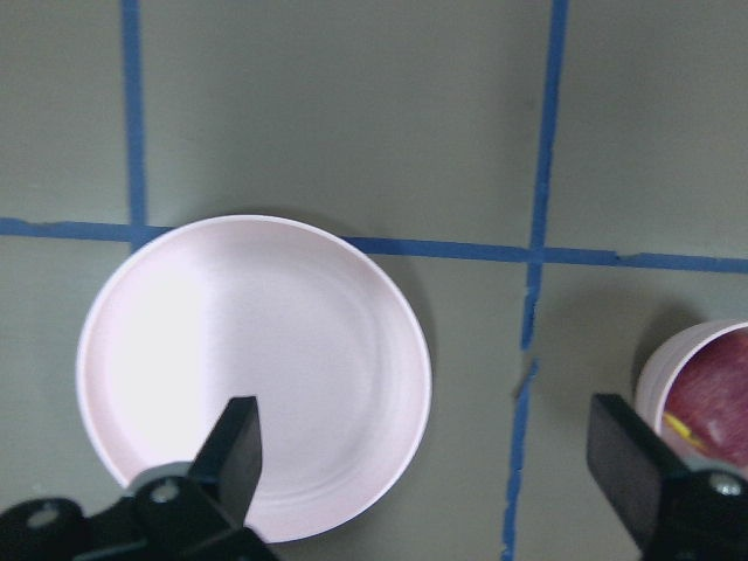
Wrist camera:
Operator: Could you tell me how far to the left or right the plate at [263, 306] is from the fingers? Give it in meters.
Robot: left 0.087 m
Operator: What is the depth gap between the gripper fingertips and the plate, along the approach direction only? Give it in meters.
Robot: 0.167 m
